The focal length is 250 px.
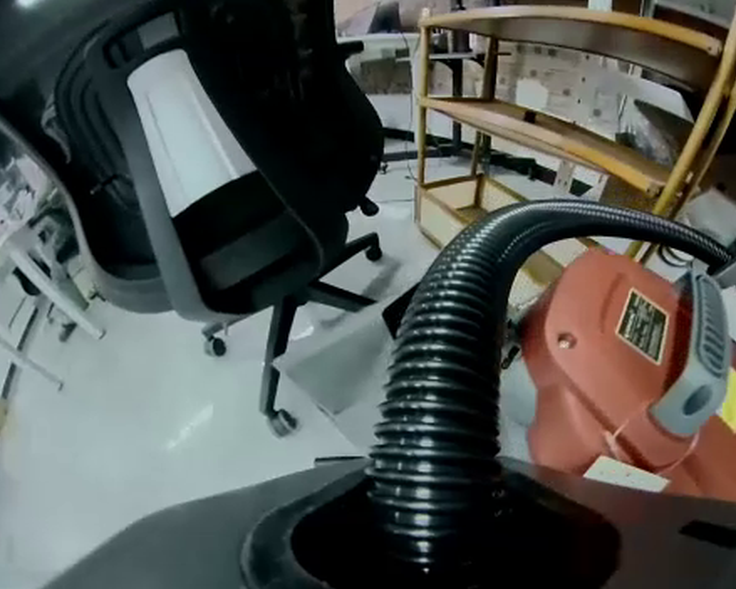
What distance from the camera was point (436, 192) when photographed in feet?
2.885

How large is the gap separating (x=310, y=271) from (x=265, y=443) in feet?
1.554

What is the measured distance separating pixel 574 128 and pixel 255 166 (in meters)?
0.750

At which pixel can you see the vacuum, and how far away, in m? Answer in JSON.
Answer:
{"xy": [612, 376], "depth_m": 0.101}

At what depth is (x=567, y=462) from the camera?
107 millimetres

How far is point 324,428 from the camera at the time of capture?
567 mm

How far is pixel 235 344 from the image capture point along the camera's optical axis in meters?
0.826

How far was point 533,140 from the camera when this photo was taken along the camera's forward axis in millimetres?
380

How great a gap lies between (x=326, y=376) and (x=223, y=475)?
606 mm

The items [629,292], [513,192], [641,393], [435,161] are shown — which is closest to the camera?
[641,393]

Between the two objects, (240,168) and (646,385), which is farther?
(240,168)

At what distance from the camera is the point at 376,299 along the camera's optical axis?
2.590ft

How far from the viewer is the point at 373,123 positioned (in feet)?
1.227

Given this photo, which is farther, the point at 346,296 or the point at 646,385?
the point at 346,296

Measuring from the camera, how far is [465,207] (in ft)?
3.179

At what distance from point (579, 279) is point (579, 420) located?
0.106m

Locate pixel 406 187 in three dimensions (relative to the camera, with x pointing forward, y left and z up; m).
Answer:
(1.275, -0.181, 0.558)

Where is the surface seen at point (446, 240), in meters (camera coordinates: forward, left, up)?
(0.792, -0.248, 0.179)

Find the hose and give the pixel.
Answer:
[445,378]
